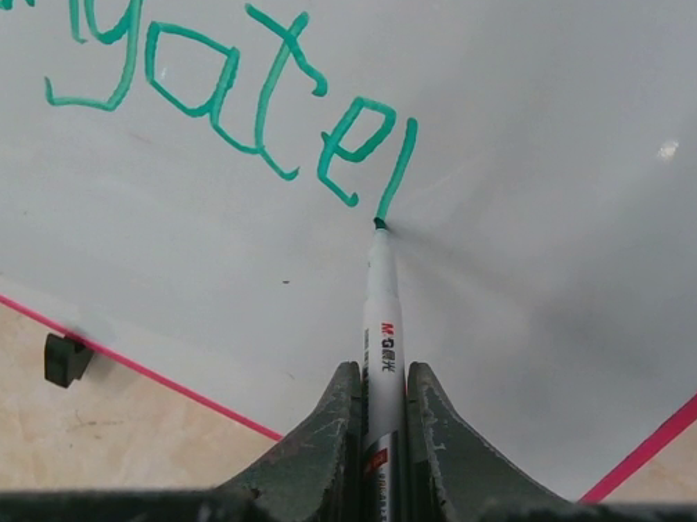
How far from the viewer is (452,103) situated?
151mm

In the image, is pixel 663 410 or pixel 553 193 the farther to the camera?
pixel 663 410

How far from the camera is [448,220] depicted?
17.2 centimetres

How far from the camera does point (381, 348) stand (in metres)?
0.14

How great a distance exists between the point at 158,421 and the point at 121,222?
14.1 centimetres

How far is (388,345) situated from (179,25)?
107 millimetres

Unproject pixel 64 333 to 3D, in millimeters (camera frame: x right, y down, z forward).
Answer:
(-147, 38, 326)

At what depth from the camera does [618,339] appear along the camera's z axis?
0.554ft

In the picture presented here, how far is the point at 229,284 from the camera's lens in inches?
9.30

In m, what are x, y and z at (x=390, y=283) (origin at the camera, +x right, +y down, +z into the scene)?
(0.011, 0.006, 0.158)

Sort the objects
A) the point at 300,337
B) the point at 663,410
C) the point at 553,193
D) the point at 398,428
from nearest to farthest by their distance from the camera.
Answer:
the point at 398,428, the point at 553,193, the point at 663,410, the point at 300,337

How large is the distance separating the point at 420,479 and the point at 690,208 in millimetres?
105

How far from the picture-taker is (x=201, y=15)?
168mm

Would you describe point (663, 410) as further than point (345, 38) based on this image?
Yes

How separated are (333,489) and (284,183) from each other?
132mm

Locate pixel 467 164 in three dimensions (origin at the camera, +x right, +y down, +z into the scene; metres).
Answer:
(0.032, -0.026, 0.159)

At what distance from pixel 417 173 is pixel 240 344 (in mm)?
127

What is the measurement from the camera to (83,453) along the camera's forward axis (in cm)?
34.0

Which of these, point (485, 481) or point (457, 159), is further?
point (457, 159)

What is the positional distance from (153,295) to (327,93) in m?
0.14

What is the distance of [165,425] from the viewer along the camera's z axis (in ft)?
1.10

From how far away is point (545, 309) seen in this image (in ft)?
0.57

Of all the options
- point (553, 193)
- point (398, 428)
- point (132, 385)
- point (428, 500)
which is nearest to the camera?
point (428, 500)
